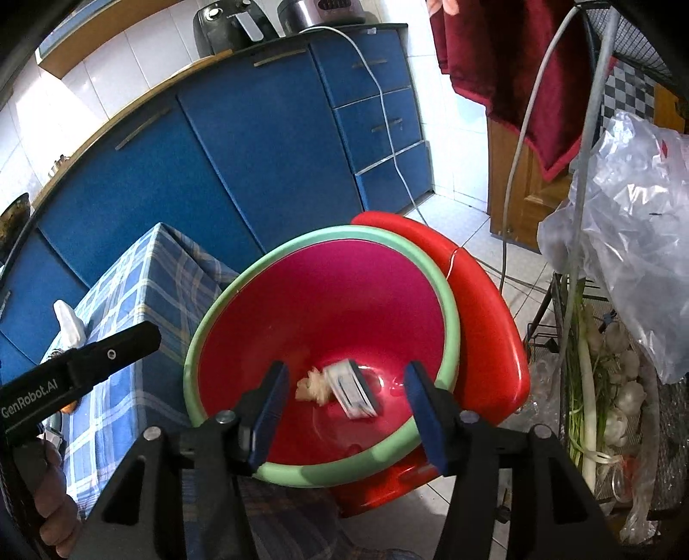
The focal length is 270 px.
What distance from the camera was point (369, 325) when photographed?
357 millimetres

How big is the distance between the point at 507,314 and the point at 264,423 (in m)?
0.17

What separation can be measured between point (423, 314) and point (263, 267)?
182 millimetres

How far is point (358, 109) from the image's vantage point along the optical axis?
66.7 centimetres

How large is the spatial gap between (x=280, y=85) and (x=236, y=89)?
11.8 centimetres

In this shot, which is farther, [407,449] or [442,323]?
[442,323]

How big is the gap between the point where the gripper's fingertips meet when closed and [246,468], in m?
0.07

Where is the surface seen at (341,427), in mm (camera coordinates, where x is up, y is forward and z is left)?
(-185, 349, 6)

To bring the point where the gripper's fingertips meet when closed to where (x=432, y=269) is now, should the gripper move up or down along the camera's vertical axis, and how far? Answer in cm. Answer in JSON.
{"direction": "up", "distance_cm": 6.1}

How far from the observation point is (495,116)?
44.7 centimetres

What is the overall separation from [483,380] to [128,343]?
9.44 inches

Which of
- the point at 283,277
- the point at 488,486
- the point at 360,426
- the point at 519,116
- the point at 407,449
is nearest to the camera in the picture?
the point at 488,486

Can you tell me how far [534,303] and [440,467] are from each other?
783 millimetres

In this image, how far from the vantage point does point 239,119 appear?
49.7cm

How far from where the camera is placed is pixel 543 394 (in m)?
0.31

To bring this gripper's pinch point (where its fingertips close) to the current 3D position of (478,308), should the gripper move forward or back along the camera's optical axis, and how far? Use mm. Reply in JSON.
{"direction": "forward", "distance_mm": 59}

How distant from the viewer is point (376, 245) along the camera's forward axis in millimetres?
258

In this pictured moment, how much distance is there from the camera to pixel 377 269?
0.28 m

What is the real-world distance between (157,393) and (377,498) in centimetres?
30.9

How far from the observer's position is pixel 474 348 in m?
0.19

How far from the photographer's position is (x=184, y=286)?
0.32 metres

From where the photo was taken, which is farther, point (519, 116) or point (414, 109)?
point (414, 109)

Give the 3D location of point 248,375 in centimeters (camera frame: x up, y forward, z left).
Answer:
(-8.8, 28.1, 11.1)

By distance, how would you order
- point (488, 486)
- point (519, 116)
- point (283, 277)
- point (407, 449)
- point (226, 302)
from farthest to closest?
point (519, 116) > point (283, 277) > point (226, 302) > point (407, 449) > point (488, 486)

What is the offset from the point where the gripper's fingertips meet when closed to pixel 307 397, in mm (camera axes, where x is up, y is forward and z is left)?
(-113, 249, 58)

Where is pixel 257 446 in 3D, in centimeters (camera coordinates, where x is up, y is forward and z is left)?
(-4.5, 6.8, 2.7)

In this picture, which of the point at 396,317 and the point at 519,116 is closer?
the point at 396,317
